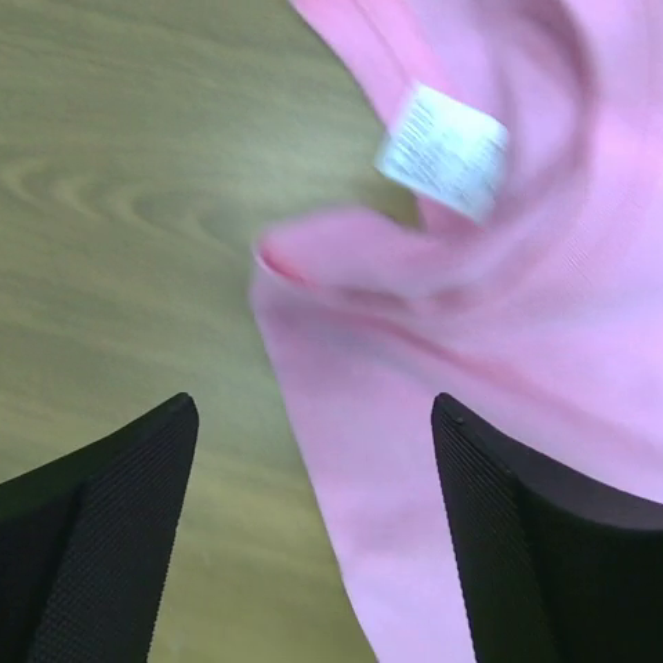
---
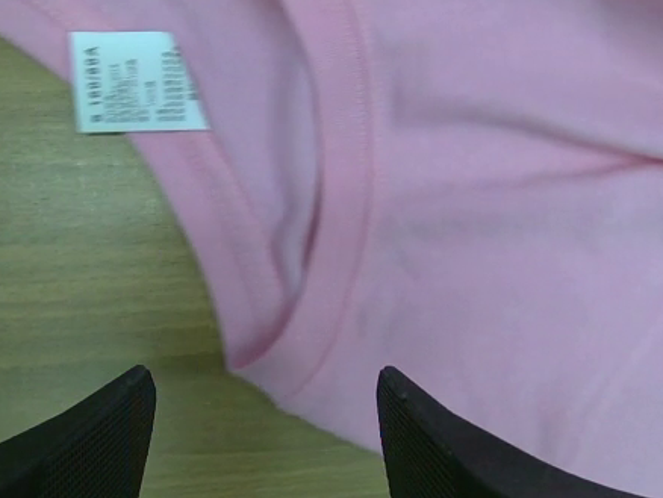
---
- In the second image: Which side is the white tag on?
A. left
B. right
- A. left
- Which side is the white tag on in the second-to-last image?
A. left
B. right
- B. right
